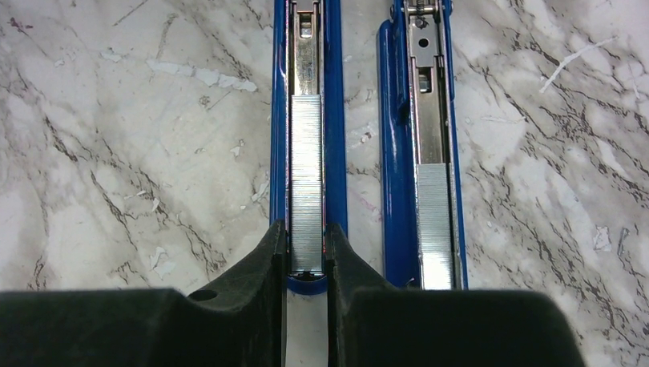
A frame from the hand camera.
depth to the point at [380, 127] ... 167mm
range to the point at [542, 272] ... 156mm
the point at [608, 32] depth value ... 161mm
